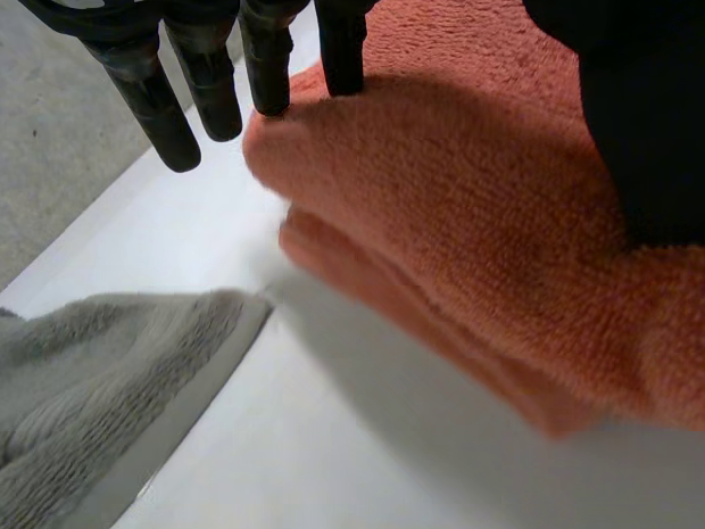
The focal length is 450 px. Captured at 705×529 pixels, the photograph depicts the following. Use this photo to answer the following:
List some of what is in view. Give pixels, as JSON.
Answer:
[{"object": "towel", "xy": [470, 222]}]

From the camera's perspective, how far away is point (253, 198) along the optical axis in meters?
0.295

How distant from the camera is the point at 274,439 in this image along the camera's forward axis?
0.536 ft

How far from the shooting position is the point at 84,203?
0.601 metres

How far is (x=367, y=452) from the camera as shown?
14.5cm

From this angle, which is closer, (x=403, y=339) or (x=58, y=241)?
(x=403, y=339)

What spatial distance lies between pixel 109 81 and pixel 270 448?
576 mm

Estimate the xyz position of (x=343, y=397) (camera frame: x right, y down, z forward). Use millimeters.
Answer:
(-3, 48, 161)

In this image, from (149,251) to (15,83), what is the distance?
363 mm

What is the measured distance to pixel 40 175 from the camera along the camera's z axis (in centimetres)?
56.5

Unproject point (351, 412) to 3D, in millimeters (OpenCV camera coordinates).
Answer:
(0, 52, 156)

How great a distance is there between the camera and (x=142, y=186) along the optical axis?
491 millimetres

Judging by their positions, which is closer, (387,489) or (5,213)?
(387,489)

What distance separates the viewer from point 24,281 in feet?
1.784

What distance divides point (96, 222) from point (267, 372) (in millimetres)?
429

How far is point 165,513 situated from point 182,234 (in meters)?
0.202

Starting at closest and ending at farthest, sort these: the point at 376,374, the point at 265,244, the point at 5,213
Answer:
1. the point at 376,374
2. the point at 265,244
3. the point at 5,213

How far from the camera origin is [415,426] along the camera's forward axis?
0.473 ft
